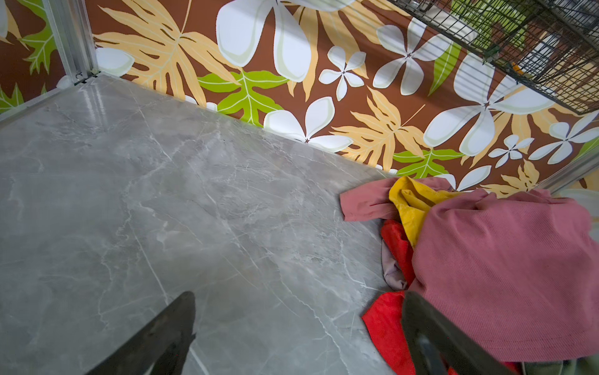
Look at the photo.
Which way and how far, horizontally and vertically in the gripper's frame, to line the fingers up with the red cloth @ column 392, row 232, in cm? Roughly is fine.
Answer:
16 centimetres right, 14 centimetres down
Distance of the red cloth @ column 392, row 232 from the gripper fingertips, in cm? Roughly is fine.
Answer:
31 centimetres
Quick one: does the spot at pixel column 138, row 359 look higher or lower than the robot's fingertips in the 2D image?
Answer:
lower
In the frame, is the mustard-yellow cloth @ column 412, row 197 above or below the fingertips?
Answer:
above
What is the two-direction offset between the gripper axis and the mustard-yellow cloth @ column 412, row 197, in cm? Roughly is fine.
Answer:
22 centimetres right, 11 centimetres down
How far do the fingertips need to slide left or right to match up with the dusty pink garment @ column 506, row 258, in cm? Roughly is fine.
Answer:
26 centimetres right
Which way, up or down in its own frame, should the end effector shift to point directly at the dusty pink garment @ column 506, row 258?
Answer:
down
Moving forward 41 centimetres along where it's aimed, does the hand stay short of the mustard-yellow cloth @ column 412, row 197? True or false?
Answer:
false
